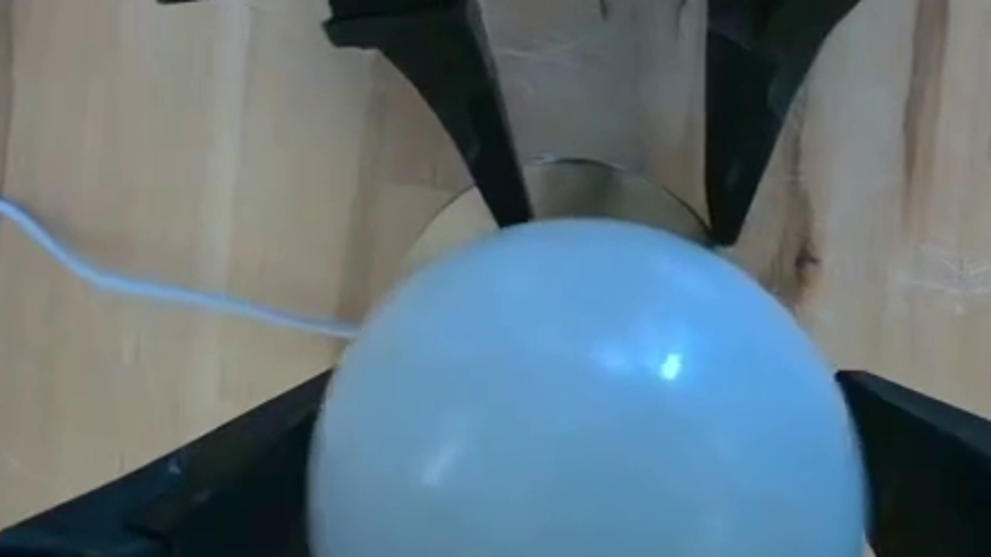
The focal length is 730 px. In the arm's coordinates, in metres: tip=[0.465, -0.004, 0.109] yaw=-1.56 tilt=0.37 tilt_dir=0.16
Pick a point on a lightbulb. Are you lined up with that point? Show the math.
Lightbulb: pixel (583, 448)
Where the gripper would land: (579, 399)
Offset right in the picture ≈ -0.001 m
Offset up in the picture ≈ 0.001 m
Picture right, in the arm's axes = (cos(yaw), sin(yaw)) = (cos(-1.56), sin(-1.56)) = (0.011, -1.000)
Picture up, in the arm's axes = (-sin(yaw), cos(yaw)) = (1.000, 0.011)
Move = offset right × picture right + offset up × picture up = -0.001 × (0.011, -1.000) + 0.001 × (1.000, 0.011) = (0.001, 0.001) m
New position = tip + move = (0.465, -0.004) + (0.001, 0.001) = (0.466, -0.003) m
Distance to move = √(0.001² + 0.001²) = 0.001 m
Lined up (within 0.02 m)? 0.001 < 0.02, so yes
